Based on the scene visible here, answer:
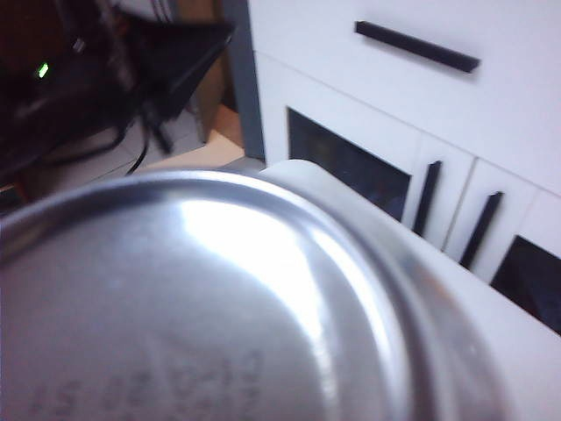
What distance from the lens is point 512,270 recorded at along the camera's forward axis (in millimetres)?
478

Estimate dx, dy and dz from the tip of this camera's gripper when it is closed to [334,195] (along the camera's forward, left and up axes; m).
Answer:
(0.481, -0.080, 0.058)

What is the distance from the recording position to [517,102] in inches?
14.71

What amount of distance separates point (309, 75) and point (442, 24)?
228mm

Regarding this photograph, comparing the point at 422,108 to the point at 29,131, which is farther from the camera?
the point at 422,108

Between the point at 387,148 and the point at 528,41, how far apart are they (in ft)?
0.719

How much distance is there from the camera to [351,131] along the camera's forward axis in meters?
0.577

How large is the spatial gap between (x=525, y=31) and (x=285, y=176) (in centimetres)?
35.7

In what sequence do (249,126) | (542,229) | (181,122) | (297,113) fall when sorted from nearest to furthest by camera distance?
1. (542,229)
2. (297,113)
3. (249,126)
4. (181,122)

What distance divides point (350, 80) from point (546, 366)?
39.1 cm

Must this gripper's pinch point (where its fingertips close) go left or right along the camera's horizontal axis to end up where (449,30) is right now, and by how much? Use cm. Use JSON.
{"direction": "right", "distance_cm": 16.8}

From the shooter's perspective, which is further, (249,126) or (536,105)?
(249,126)

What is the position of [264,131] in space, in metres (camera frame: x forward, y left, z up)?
(0.771, 0.041, 0.151)

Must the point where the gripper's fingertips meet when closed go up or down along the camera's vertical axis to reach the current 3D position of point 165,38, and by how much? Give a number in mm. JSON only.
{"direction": "up", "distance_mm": 165}

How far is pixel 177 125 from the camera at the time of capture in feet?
7.340

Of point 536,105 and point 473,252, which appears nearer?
point 536,105

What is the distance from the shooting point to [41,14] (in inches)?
71.34

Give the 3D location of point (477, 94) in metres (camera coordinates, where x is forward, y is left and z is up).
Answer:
(0.401, -0.192, 0.115)

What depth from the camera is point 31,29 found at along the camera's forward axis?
1.807m

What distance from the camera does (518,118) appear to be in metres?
0.380

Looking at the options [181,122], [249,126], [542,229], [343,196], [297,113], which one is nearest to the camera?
[542,229]

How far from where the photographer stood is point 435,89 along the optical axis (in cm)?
43.6

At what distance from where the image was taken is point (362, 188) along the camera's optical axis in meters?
0.625

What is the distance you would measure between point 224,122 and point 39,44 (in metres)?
0.936

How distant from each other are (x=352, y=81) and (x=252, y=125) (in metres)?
1.245

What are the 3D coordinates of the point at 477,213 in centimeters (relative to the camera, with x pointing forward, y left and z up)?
(47.4, -22.7, -0.5)

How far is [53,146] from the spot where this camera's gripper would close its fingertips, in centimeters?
25.0
